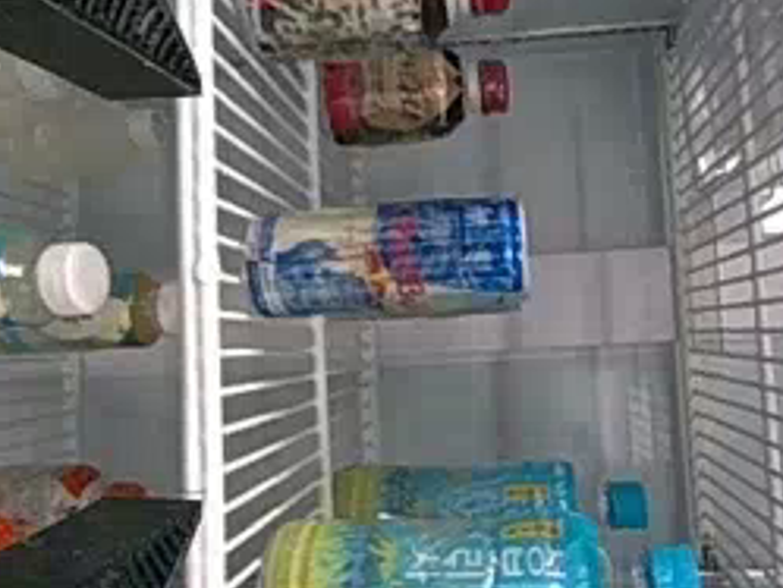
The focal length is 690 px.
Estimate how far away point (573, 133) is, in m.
0.625
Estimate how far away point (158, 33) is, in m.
0.152
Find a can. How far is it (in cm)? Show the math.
Position in the image: (404, 259)
Edges: (249, 257), (526, 257)
Apparent span = 526 - 249 = 277 px
Real span: about 12.9 cm
Depth = focal length * real span / apparent span = 690 * 12.9 / 277 = 32.1 cm
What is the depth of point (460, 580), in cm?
31.3
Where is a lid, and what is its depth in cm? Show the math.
Position in the image: (70, 262)
Edges: (73, 243), (73, 316)
Apparent span = 316 - 243 = 73 px
Real span: about 3.9 cm
Depth = focal length * real span / apparent span = 690 * 3.9 / 73 = 36.9 cm
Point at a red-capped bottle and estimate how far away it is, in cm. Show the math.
Position in the image: (400, 99)
Edges: (329, 109), (507, 83)
Apparent span = sqrt((507 - 329)^2 + (109 - 83)^2) = 180 px
Real span: about 12.4 cm
Depth = focal length * real span / apparent span = 690 * 12.4 / 180 = 47.5 cm
